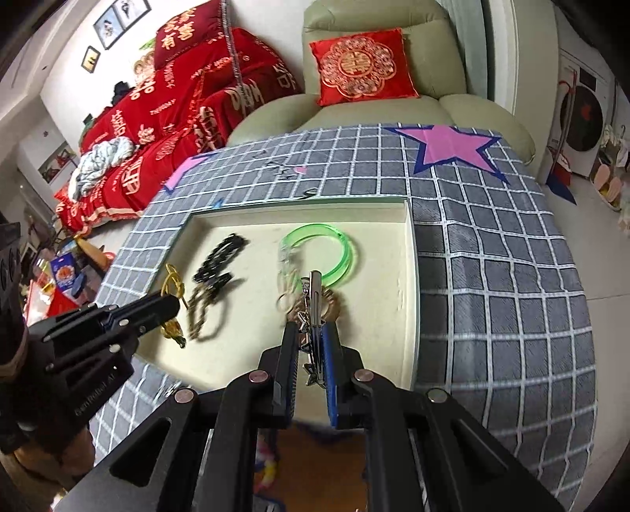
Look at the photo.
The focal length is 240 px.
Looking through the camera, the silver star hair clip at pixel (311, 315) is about 0.132 meters away.
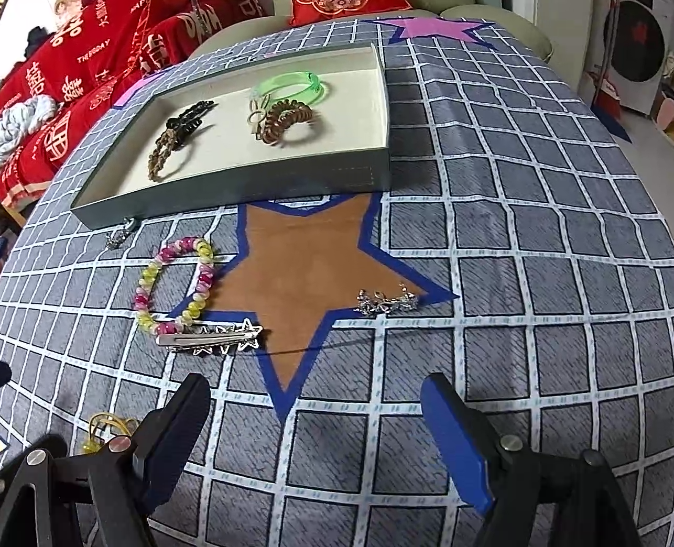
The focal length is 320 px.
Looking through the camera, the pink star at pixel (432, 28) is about 0.396 meters away.
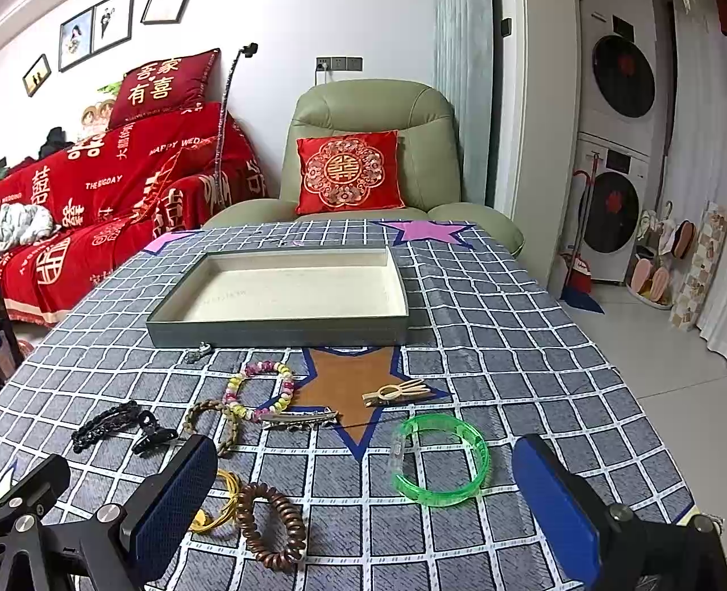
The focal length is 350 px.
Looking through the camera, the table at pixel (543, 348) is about 0.361 meters away.
